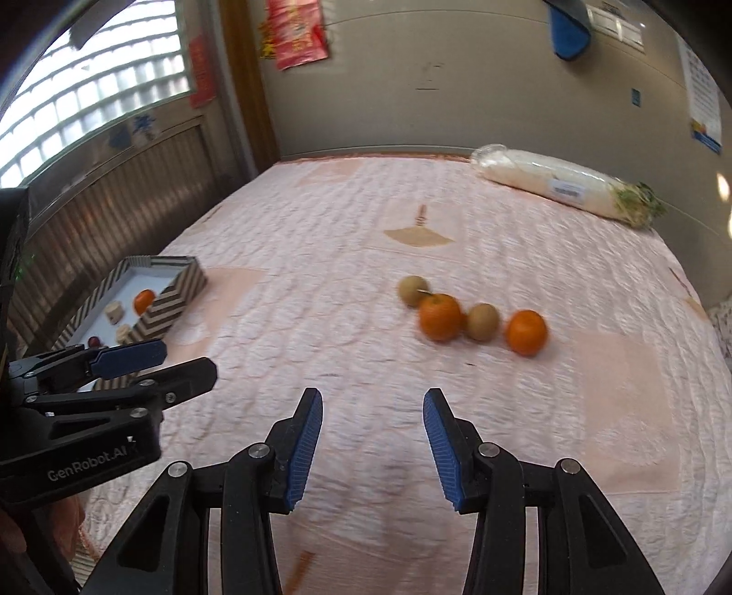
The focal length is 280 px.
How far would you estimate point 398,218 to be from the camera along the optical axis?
328 millimetres

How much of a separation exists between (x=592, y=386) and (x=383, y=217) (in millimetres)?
293

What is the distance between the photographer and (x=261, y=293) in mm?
260

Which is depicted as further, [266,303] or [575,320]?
[266,303]

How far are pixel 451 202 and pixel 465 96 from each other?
0.423 m

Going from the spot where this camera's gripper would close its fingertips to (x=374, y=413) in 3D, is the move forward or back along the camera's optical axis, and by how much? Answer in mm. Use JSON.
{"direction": "forward", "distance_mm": 38}

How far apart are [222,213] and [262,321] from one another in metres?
0.341

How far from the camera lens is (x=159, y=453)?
7.2 cm

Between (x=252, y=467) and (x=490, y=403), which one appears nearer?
(x=252, y=467)

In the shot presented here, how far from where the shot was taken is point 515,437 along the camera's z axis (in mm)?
142

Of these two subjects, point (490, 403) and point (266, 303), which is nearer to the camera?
point (490, 403)

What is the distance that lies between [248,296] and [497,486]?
0.855 feet

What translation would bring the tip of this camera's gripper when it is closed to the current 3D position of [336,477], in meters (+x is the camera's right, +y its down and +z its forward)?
(-0.019, 0.050, 0.013)

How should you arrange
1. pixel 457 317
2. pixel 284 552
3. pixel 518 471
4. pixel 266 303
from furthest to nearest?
1. pixel 266 303
2. pixel 457 317
3. pixel 284 552
4. pixel 518 471

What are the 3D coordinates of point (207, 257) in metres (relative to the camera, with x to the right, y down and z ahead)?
(-0.218, -0.091, 0.331)

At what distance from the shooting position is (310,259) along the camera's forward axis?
0.287m

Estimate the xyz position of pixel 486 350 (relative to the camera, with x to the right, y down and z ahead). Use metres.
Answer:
(0.084, 0.018, 0.187)

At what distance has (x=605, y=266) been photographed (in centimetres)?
23.1

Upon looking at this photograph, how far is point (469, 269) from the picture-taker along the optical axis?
0.248 metres

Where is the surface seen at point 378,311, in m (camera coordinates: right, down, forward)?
(0.008, -0.011, 0.227)

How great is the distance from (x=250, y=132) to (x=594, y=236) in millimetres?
845

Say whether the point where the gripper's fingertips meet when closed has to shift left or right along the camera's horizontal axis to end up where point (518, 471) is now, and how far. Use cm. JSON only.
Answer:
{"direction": "right", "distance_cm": 4.1}

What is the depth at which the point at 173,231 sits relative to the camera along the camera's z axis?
529mm

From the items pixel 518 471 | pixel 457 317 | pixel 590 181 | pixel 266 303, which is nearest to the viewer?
pixel 518 471

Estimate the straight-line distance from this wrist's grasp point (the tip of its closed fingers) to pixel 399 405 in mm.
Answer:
46

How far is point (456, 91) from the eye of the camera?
18.94 inches

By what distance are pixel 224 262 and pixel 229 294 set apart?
7.4 cm
